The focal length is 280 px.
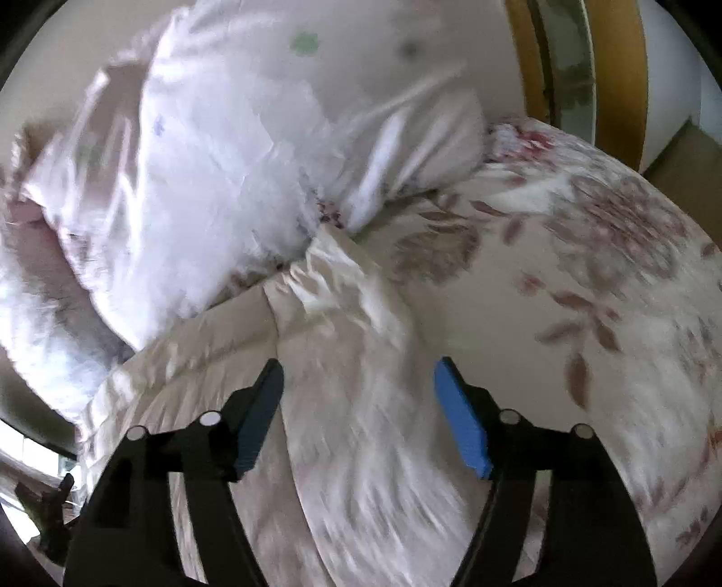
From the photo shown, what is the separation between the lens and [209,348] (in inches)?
7.41

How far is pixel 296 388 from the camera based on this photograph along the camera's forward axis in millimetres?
164

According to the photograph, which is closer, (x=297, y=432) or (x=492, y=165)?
(x=297, y=432)

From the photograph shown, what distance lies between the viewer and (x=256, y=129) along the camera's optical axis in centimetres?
15.9

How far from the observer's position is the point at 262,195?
19.0 centimetres

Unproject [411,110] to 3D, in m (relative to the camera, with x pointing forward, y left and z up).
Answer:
(0.188, -0.042, 0.151)

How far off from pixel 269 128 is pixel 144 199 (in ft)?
0.421

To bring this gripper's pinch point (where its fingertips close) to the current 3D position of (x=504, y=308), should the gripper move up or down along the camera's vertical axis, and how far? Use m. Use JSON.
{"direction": "up", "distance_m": 0.027}

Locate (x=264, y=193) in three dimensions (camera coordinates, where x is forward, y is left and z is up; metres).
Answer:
(0.190, 0.073, 0.077)

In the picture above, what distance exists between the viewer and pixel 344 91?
0.529 ft

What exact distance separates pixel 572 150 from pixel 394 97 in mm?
246

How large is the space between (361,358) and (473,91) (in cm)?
29.6

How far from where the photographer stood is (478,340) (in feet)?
0.586

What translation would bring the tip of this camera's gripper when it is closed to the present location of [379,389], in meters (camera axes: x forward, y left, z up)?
(0.014, -0.009, -0.015)

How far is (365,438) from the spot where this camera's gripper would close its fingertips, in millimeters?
38

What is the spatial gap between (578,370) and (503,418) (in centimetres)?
11.6

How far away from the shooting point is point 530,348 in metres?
0.158

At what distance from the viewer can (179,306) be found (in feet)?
0.759

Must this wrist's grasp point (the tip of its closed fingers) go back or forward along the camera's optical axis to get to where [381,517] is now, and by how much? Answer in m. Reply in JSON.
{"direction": "back", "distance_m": 0.027}

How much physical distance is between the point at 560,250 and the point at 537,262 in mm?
27

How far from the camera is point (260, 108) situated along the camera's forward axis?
0.497 ft

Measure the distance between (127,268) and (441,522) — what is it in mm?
317

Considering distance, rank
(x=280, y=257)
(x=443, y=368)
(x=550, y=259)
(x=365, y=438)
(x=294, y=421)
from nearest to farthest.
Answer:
(x=443, y=368) < (x=365, y=438) < (x=294, y=421) < (x=550, y=259) < (x=280, y=257)

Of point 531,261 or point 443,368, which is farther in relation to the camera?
point 531,261

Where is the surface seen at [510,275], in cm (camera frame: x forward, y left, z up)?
(19.3, -11.7, 1.6)

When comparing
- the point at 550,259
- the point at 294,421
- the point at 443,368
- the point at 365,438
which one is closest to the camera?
the point at 443,368
